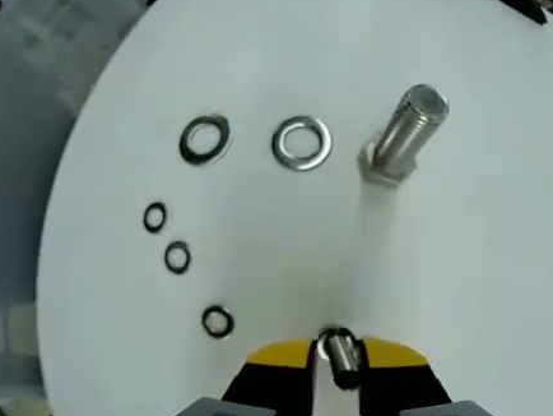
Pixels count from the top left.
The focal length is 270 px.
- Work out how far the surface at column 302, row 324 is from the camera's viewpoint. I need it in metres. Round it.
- 0.13 metres.
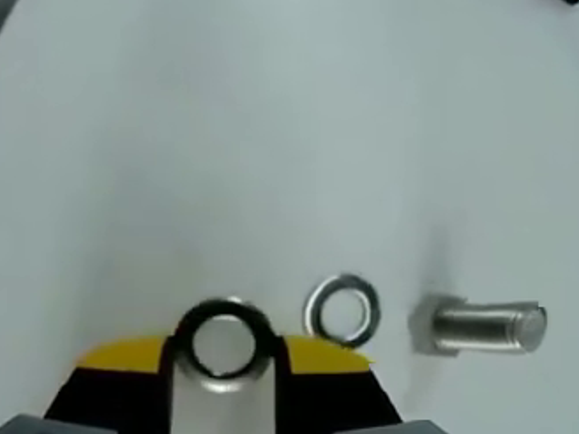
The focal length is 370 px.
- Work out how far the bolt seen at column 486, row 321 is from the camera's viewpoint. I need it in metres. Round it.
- 0.12 metres.
